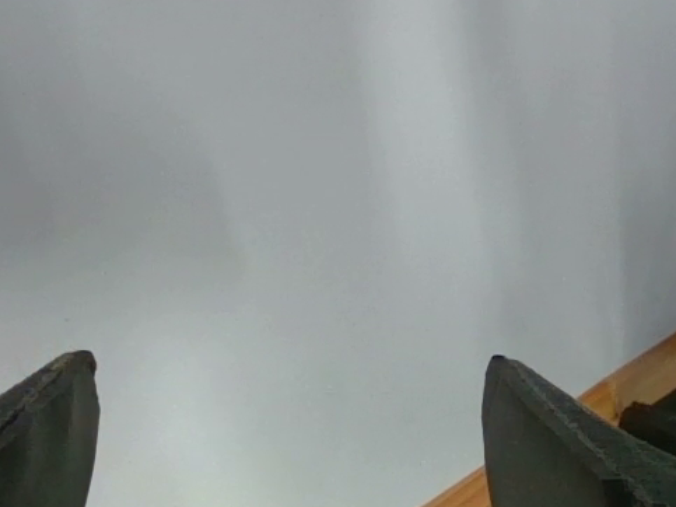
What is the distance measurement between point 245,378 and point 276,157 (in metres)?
0.054

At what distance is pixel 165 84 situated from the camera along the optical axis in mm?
175

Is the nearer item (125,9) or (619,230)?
(125,9)

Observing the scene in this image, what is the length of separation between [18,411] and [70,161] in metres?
0.072

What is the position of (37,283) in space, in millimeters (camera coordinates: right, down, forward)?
(-59, 6, 176)

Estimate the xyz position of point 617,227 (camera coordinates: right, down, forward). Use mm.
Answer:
(79, -7, 261)

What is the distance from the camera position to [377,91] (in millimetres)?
201

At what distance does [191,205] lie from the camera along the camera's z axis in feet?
0.616

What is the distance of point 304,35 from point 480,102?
0.170 feet

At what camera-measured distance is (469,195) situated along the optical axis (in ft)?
0.746

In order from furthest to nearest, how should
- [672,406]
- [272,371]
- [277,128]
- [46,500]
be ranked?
1. [672,406]
2. [272,371]
3. [277,128]
4. [46,500]

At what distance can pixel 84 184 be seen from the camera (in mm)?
174

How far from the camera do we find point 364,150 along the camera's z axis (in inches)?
8.08

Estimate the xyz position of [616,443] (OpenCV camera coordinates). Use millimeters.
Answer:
(32, 22, 107)

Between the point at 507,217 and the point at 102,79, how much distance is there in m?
0.114

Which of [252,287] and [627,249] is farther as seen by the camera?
[627,249]

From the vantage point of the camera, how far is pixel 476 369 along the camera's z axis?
0.254 m

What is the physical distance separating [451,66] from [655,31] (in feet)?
0.215

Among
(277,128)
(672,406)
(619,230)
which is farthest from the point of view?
(672,406)

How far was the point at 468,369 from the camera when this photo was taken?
251 mm

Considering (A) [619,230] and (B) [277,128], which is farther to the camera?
(A) [619,230]

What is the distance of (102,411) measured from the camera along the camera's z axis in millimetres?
195

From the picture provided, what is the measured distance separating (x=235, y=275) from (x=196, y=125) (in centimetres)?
3.6
